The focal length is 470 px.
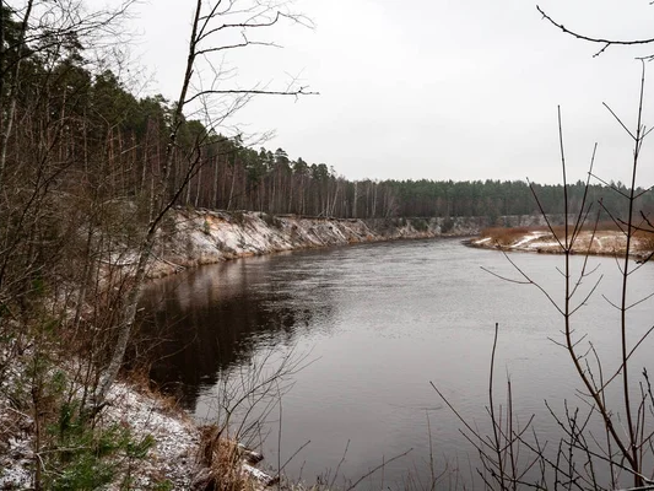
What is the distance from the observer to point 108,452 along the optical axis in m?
4.98

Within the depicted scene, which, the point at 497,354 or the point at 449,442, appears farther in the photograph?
the point at 497,354

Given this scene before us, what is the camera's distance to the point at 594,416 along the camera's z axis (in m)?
9.18

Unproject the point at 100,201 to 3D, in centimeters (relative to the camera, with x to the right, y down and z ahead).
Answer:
(-268, -51, 559)

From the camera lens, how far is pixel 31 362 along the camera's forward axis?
5.19 m

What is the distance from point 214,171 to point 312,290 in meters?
32.7

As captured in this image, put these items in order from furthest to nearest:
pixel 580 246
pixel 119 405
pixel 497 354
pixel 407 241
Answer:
pixel 407 241
pixel 580 246
pixel 497 354
pixel 119 405

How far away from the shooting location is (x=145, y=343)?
14.7 m

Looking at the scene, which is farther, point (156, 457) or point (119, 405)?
point (119, 405)

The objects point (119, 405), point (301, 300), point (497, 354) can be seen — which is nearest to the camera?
point (119, 405)

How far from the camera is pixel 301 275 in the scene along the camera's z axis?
96.7ft

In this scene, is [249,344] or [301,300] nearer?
[249,344]

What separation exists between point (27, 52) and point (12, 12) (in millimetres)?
331

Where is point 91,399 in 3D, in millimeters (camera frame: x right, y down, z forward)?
(-2751, 1800, 5540)

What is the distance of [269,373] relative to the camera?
466 inches

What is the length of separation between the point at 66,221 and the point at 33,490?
3.84m

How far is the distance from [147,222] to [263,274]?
24.7m

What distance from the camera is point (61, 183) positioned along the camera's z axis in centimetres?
665

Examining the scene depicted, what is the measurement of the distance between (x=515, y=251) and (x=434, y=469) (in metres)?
43.4

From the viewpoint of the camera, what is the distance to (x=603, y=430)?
28.5 ft

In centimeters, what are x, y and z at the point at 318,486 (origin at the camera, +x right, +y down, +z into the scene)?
(-12, 355, 690)

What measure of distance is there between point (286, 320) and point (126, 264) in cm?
1175

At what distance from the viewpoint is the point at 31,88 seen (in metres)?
5.30
